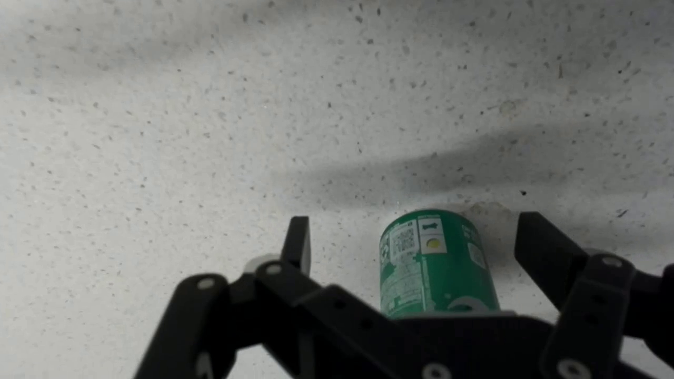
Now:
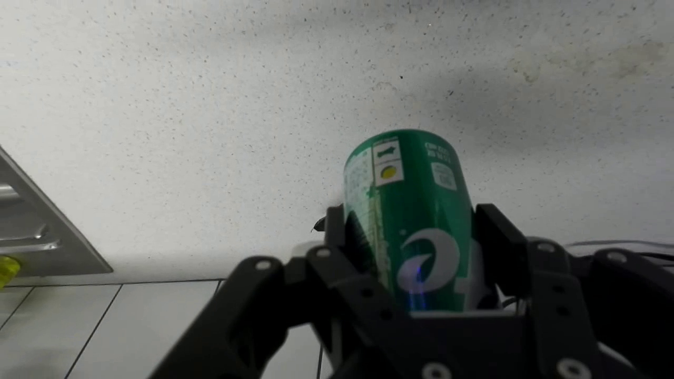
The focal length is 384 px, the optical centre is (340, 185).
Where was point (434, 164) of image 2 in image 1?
moved
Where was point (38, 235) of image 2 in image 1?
out of view
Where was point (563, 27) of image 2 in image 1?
out of view
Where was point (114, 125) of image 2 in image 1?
[13, 281]
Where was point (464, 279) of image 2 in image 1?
moved
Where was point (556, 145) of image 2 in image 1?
out of view
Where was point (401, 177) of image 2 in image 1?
moved
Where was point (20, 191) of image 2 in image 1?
out of view
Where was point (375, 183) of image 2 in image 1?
moved
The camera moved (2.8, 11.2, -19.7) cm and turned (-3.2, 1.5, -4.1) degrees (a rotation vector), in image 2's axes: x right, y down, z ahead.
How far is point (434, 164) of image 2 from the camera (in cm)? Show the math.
In image 1: it moved, so can't triangulate
Depth ≈ 15.5 cm
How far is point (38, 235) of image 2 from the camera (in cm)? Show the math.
In image 1: out of view, so can't triangulate
Depth ≈ 66.4 cm
